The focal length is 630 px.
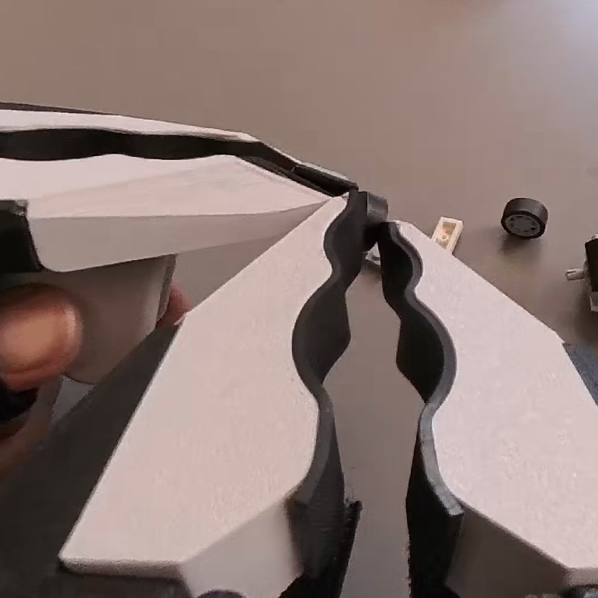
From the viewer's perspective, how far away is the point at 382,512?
0.172m

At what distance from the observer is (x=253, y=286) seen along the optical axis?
0.108 meters

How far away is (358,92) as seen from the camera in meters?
0.265

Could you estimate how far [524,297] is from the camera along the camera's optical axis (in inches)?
7.48

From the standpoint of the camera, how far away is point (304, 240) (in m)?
0.119

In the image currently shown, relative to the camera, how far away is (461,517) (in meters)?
0.069

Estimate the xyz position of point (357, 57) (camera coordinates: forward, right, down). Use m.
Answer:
(0.278, 0.030, -0.110)

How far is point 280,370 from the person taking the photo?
90 millimetres

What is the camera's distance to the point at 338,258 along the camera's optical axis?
119 millimetres

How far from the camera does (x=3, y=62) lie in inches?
14.45
